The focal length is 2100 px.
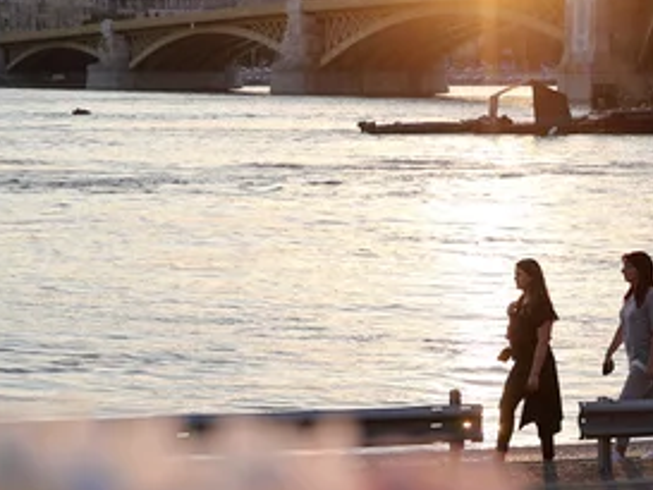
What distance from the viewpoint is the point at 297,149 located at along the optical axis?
186 feet

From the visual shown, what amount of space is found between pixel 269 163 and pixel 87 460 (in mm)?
48573

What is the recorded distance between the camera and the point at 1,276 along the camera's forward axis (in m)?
26.2

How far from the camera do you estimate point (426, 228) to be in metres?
32.5

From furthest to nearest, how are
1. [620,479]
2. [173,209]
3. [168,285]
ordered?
[173,209] > [168,285] > [620,479]

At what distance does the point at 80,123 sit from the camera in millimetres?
75909

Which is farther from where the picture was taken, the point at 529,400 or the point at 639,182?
the point at 639,182

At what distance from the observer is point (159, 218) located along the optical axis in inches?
1369

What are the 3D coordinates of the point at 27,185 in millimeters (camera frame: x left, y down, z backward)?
(5995, -1198, -42557)

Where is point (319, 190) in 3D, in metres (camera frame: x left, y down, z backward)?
(0.14, -1.07, -40.89)

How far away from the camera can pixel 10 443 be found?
3.46 ft

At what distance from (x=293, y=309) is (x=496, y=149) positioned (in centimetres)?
3483

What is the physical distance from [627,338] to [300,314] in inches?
463

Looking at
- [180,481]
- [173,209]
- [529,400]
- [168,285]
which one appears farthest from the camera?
[173,209]

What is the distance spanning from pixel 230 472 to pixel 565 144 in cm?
5798

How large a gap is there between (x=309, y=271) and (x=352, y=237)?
4589mm

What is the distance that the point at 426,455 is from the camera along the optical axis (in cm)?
983

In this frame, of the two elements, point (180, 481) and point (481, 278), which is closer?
point (180, 481)

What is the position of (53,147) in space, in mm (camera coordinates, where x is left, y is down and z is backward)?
(7537, -2712, -58644)

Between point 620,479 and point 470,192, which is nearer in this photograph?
point 620,479

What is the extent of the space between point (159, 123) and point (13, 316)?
54627 mm

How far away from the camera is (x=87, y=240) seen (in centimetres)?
3098

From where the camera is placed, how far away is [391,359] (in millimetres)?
18701
